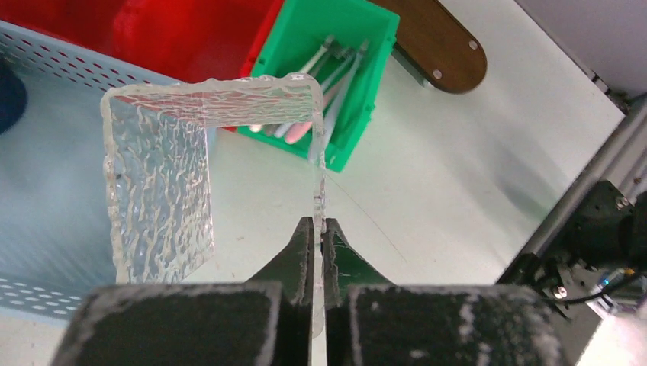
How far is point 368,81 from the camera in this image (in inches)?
13.37

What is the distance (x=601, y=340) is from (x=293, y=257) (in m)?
0.50

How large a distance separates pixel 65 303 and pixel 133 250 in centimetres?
20.0

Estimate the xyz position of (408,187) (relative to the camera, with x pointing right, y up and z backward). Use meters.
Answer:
(0.101, -0.006, -0.401)

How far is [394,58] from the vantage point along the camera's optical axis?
1.445 ft

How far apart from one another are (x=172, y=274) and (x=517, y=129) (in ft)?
1.54

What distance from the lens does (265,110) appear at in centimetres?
16.3

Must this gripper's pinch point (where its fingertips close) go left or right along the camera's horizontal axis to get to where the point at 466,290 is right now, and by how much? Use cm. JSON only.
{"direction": "right", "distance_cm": 1.6}

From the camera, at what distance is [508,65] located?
481mm

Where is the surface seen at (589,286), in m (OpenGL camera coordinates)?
(0.330, -0.129, -0.407)

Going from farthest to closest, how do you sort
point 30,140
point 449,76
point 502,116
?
point 502,116
point 449,76
point 30,140

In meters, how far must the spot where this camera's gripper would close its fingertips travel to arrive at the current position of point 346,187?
0.24

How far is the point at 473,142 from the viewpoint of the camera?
436mm

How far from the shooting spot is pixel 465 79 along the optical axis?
42.5 centimetres

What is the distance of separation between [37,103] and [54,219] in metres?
0.12

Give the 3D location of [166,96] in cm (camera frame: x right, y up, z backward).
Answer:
(-6.2, 3.4, -12.8)

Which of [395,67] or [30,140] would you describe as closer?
[30,140]

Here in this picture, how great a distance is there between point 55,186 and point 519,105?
575 millimetres

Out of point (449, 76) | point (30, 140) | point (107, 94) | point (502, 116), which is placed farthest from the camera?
point (502, 116)

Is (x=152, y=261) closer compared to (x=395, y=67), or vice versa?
(x=152, y=261)

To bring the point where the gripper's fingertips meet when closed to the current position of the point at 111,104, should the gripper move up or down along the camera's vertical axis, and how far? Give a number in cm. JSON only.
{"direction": "up", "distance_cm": 4.8}

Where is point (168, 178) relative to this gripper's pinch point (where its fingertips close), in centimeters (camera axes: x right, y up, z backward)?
(-7.5, 2.1, -1.0)

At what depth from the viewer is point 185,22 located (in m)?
0.36

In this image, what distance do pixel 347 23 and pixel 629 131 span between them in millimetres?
463

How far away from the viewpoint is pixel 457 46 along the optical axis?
1.425 feet

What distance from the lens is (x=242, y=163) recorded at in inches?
14.44
